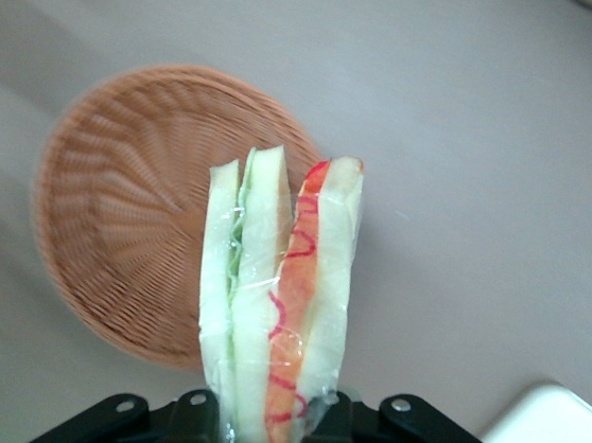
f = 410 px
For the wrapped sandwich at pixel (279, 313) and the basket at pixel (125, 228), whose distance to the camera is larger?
basket
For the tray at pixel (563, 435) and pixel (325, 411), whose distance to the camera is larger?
tray at pixel (563, 435)
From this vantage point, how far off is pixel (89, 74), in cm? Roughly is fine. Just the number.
42
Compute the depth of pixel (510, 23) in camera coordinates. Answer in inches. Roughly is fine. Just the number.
15
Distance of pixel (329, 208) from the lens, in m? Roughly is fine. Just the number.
0.13
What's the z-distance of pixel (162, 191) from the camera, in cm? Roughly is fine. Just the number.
43
